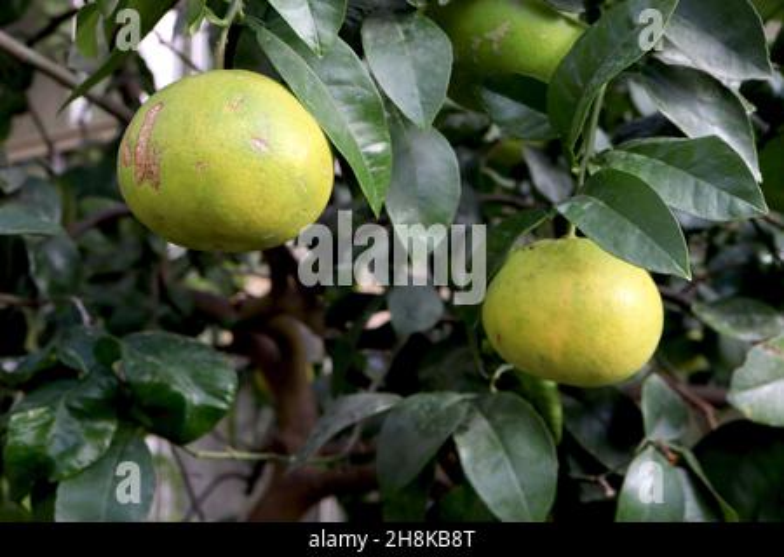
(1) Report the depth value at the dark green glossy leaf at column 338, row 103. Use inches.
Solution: approximately 31 in
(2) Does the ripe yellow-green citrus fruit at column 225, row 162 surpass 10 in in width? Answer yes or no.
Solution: no
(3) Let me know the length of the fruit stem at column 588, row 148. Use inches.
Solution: approximately 4 in
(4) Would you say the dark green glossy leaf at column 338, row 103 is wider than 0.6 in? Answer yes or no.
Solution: yes
